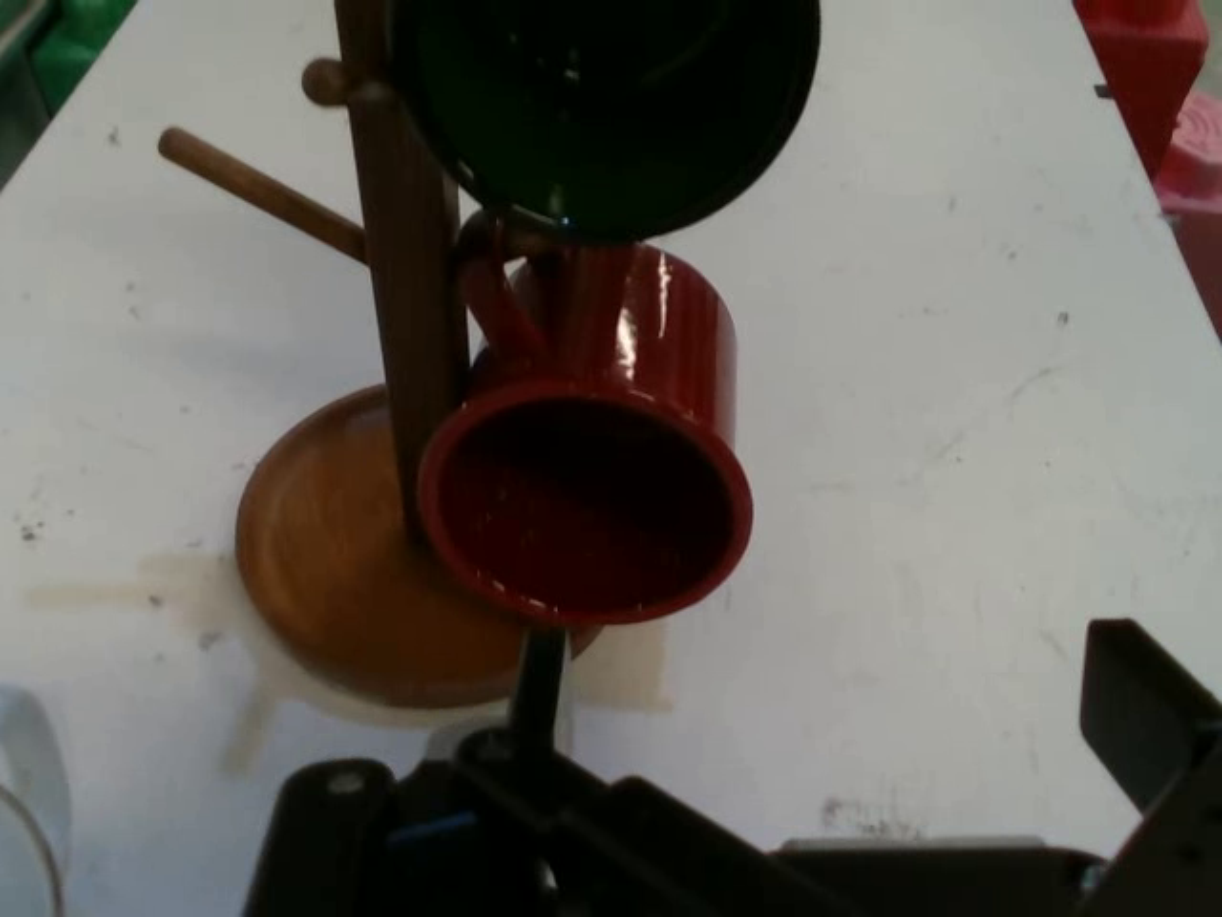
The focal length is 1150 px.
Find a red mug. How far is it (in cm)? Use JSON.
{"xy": [583, 495], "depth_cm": 41.0}
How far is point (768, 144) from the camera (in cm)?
24.7
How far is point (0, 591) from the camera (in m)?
0.42
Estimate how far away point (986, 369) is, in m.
0.52
